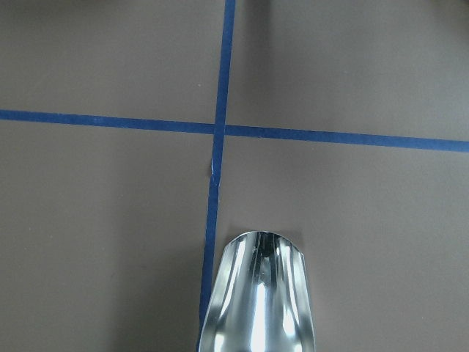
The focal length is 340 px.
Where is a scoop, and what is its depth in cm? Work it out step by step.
Position in the image: (257, 292)
Opposite edges: (212, 291), (308, 291)
Apparent size = 308 - 212 = 96 px
Real size: about 8.6 cm
Distance = focal length * real size / apparent size = 340 * 8.6 / 96 = 30.5 cm
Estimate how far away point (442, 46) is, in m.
0.317
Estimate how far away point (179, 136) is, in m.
0.330
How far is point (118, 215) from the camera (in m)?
0.332
